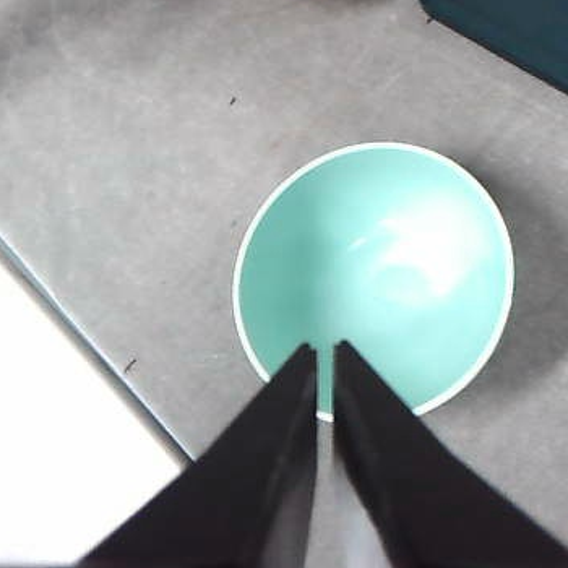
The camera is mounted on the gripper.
* **the teal bowl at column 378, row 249 lateral side relative to the gripper:** Right
